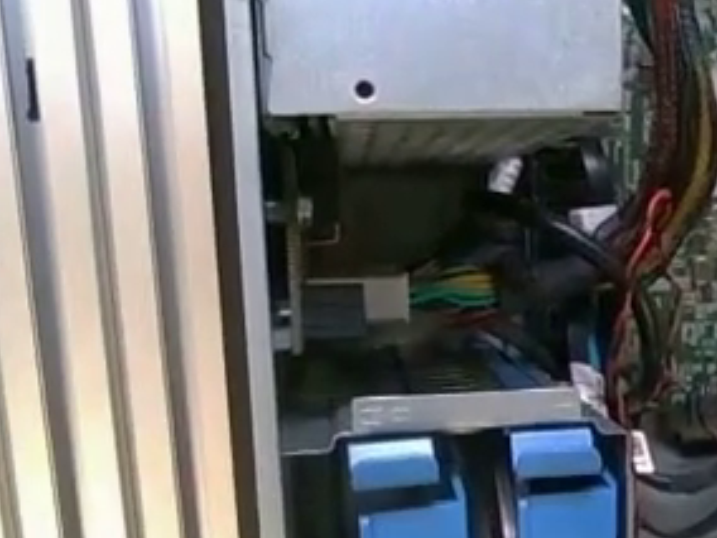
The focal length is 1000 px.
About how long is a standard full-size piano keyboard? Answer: A standard 88-key piano keyboard is about 1.2 metres long.
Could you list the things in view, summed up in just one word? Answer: Hardware
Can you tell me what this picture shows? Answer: It shows the inside of an open computer, with a silver metal box, bundles of cables, part of a green circuit board and two blue plastic parts, beside a ribbed metal surface.
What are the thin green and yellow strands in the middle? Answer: Electrical wires
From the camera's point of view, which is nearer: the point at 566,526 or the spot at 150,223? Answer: the point at 566,526
